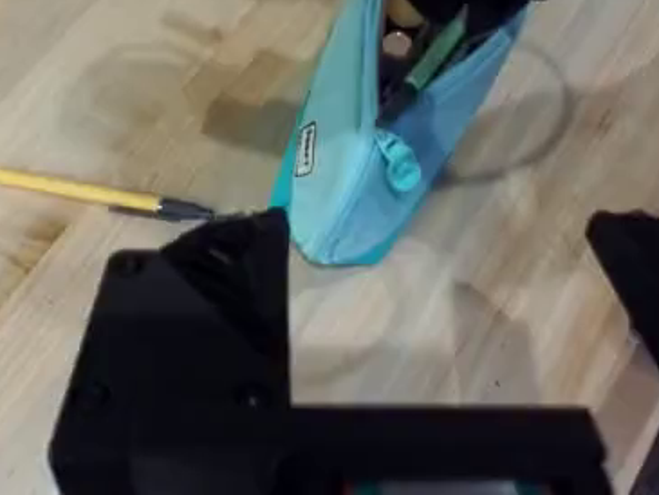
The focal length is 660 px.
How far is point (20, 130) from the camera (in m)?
0.43
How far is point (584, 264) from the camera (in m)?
0.41
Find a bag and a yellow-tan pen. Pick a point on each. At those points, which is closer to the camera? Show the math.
Bag: pixel (358, 168), depth: about 33.1 cm
Yellow-tan pen: pixel (161, 206), depth: about 40.5 cm
Depths: 33.1 < 40.5
Closer to the camera: bag
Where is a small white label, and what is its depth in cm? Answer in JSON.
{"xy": [306, 150], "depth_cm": 38.3}
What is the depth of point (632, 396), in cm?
38.8
